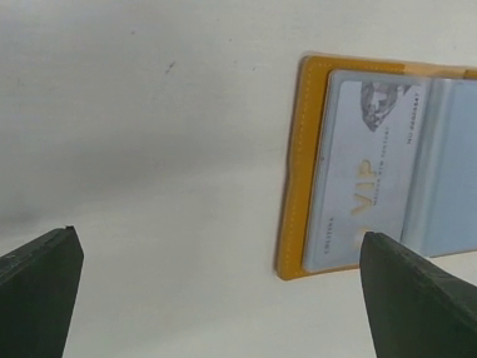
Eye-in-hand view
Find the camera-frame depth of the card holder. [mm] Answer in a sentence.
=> The card holder appears at a camera distance of 268 mm.
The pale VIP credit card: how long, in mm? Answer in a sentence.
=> Measured along its longest side, the pale VIP credit card is about 94 mm.
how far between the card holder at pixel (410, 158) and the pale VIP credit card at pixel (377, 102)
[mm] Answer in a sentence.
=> From the card holder at pixel (410, 158) to the pale VIP credit card at pixel (377, 102) it is 38 mm.
